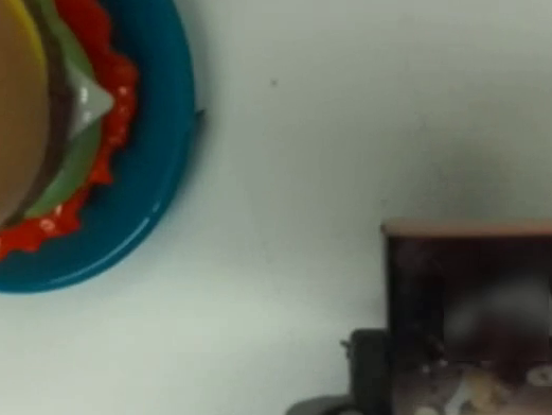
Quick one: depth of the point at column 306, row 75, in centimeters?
Maybe 19 cm.

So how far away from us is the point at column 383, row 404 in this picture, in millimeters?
The point at column 383, row 404 sits about 130 mm away.

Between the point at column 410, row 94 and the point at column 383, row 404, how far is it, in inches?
Straight line: 3 in.

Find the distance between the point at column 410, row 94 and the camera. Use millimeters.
That's 184 mm.

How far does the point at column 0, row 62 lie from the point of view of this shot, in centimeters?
About 14 cm.

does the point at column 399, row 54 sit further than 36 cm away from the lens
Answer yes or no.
No.

